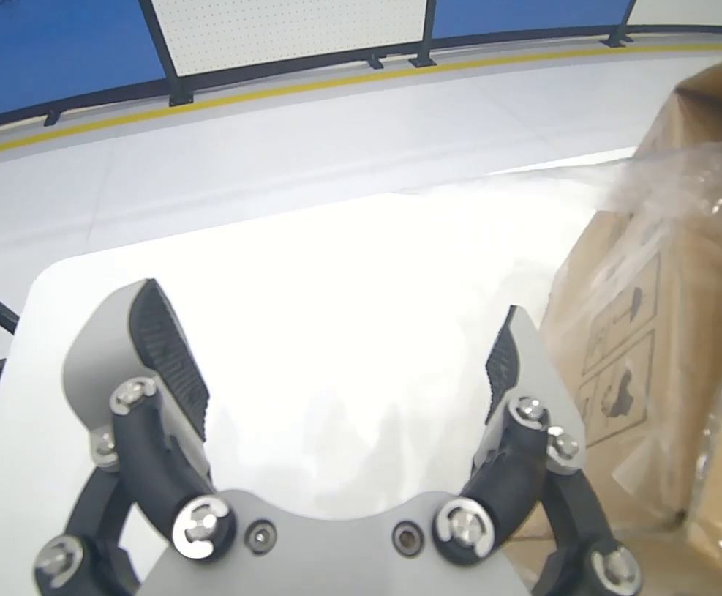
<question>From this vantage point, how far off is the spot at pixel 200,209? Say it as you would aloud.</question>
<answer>one hundred thirty-four centimetres</answer>
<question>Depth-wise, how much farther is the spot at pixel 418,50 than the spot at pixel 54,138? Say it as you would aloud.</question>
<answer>forty-four centimetres</answer>
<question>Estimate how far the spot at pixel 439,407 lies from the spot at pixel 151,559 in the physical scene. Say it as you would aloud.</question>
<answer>twenty centimetres</answer>
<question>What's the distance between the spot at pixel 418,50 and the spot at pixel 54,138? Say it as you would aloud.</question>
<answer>two hundred sixteen centimetres</answer>
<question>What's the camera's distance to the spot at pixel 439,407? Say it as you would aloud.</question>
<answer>twenty-five centimetres</answer>
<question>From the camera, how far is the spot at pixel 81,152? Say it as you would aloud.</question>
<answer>one hundred sixty centimetres</answer>
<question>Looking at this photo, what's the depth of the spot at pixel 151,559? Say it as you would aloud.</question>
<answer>nineteen centimetres</answer>
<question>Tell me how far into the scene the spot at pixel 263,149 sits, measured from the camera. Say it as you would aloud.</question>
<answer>one hundred sixty-one centimetres</answer>
